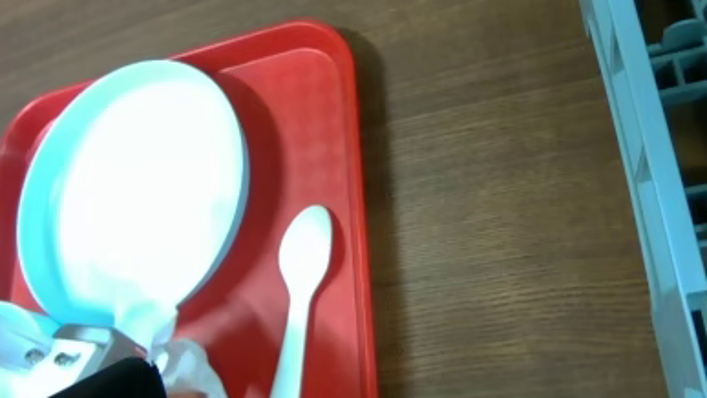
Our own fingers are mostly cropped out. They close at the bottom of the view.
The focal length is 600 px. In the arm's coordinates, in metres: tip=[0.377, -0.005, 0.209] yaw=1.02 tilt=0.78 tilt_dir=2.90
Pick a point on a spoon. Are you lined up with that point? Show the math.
Spoon: at (304, 256)
Where the gripper would land if lowered vertically: (561, 368)
Gap right in the image ≈ -0.143 m
Gap up in the image ≈ 0.060 m
Image right, in the arm's axes = (cos(yaw), sin(yaw)) = (cos(1.02), sin(1.02)) = (0.523, 0.852)
Image up, in the arm's axes = (-sin(yaw), cos(yaw)) = (-0.852, 0.523)
Move = gap right × image right + gap up × image up = -0.143 × (0.523, 0.852) + 0.060 × (-0.852, 0.523) = (-0.126, -0.090) m
New position = tip + move = (0.377, -0.005) + (-0.126, -0.090) = (0.251, -0.095) m
Distance to move = √((-0.126)² + (-0.090)²) = 0.155 m
Lined up (within 0.02 m)? 0.155 ≥ 0.02, so no
